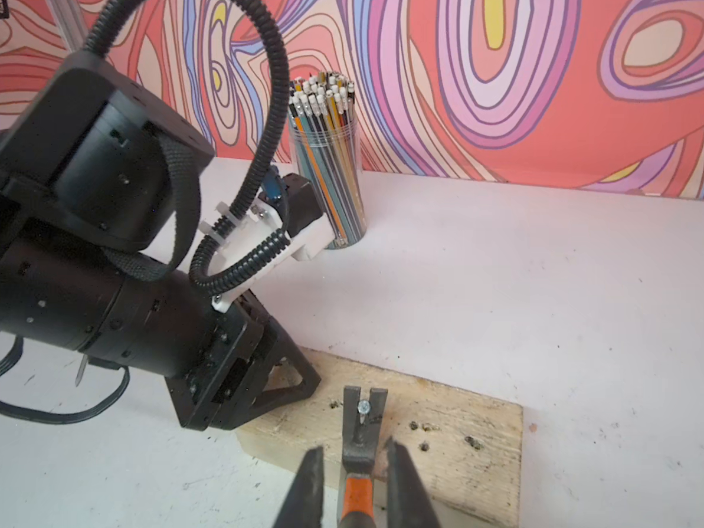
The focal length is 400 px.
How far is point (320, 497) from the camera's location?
7.7 cm

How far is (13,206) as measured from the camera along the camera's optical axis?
0.551 feet

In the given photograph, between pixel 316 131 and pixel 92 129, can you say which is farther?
pixel 316 131

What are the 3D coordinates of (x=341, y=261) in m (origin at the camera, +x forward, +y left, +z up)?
(0.503, 0.013, 0.005)

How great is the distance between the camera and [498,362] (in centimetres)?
36.9

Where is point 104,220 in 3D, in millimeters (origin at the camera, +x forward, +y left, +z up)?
(177, 109, 19)

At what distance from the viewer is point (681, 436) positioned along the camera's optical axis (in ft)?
0.999

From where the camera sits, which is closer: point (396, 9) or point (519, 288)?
point (519, 288)

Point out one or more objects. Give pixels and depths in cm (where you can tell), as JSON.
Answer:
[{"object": "wooden board", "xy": [462, 488], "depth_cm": 25.4}, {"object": "nail", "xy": [363, 408]}]

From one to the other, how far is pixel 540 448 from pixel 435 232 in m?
0.281

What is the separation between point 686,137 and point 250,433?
643mm

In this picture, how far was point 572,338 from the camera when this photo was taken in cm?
38.1

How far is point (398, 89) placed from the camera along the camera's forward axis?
619 millimetres

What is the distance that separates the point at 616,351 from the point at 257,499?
33.2cm

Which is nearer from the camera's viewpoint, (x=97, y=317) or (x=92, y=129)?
(x=92, y=129)

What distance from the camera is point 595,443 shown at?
12.08 inches

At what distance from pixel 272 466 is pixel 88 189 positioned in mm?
236

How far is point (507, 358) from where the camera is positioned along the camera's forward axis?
0.371 metres
